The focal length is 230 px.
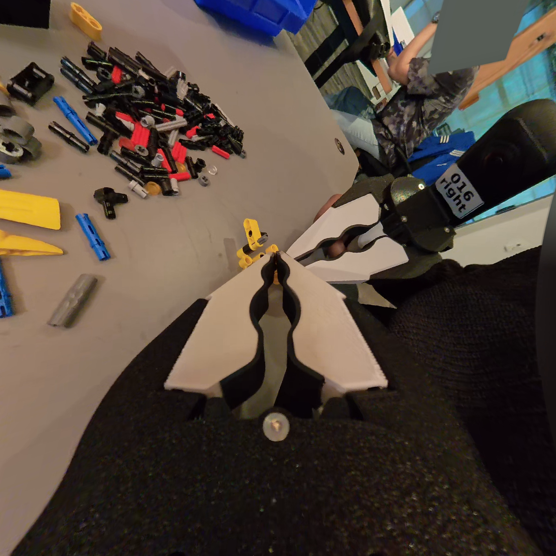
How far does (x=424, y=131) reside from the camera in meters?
1.480

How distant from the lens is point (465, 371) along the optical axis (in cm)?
16.8

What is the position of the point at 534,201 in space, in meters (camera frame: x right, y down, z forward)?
(2.463, -0.736, 2.241)

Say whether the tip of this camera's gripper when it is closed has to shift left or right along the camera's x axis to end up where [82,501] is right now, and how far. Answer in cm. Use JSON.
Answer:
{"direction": "left", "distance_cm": 3.7}

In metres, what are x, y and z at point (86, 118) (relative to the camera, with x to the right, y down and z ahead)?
(-0.106, -0.088, 0.129)

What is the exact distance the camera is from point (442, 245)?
193 millimetres

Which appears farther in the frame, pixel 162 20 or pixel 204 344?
pixel 162 20

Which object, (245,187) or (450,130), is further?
(450,130)

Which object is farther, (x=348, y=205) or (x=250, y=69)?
(x=250, y=69)

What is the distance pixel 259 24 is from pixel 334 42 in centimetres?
133.2

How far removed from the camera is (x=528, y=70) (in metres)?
3.737

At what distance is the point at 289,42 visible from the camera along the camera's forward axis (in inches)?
16.72

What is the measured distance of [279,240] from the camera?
0.226m

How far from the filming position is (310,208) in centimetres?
29.4

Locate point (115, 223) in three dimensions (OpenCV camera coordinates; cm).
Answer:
(-8.8, -2.9, 12.6)

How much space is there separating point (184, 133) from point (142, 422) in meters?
0.195

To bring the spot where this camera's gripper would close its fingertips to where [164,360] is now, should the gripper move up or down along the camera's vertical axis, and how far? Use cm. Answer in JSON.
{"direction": "down", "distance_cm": 3.9}

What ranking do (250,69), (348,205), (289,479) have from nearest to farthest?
1. (289,479)
2. (348,205)
3. (250,69)

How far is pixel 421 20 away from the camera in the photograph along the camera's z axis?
448.0 cm

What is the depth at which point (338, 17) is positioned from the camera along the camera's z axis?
114.7cm

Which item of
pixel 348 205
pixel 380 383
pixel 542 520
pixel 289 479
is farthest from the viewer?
pixel 348 205

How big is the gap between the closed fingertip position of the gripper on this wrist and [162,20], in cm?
23.7

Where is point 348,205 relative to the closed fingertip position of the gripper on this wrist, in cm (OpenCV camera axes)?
(5.6, -4.3, 3.3)

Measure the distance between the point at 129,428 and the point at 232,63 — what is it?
1.137 ft

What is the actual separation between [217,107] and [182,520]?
260 mm

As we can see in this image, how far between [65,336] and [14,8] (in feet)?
0.536

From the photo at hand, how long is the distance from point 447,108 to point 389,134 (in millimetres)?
314
